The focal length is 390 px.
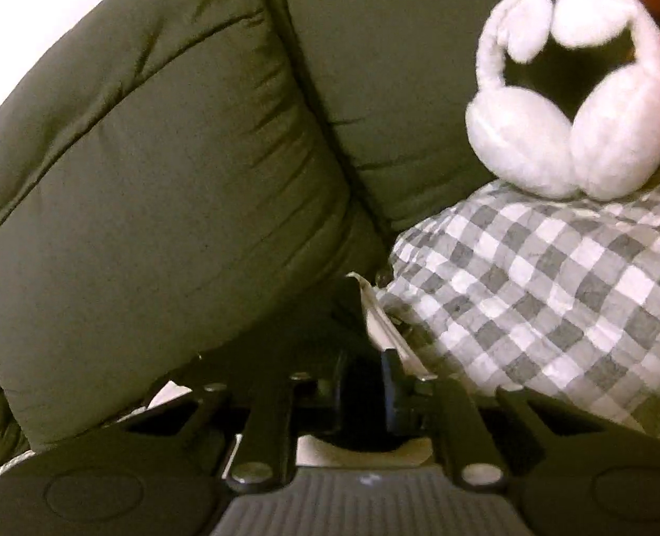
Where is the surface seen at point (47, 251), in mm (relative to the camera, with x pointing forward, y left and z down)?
(300, 269, -15)

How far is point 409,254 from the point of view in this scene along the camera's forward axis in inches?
12.87

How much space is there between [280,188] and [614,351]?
0.248 m

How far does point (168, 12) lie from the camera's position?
0.290m

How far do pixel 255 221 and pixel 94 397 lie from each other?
0.785 feet

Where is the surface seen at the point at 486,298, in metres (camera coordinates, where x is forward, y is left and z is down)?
(0.222, -0.094, 0.019)

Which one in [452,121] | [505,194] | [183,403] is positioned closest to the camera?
[183,403]

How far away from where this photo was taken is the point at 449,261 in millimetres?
262

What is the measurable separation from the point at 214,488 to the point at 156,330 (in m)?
0.277

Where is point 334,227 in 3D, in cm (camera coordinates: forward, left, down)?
(31.7, -0.4, -3.3)

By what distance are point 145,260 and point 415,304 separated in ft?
0.687

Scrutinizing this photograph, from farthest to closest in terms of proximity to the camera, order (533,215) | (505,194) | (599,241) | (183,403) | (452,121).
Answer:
(452,121) > (505,194) > (533,215) > (599,241) > (183,403)

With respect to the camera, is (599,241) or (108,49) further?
(108,49)

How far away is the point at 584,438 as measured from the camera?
0.055 metres

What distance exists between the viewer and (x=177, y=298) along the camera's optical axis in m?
0.293

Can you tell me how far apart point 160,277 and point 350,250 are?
0.511ft

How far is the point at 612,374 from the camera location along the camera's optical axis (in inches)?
5.29

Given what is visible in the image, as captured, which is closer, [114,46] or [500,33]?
[500,33]

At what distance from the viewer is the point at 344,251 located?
1.053 ft

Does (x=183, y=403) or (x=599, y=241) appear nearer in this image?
(x=183, y=403)

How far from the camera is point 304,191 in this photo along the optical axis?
30.4 cm

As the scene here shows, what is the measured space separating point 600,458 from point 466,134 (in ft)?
0.992

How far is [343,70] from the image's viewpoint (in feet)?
1.036
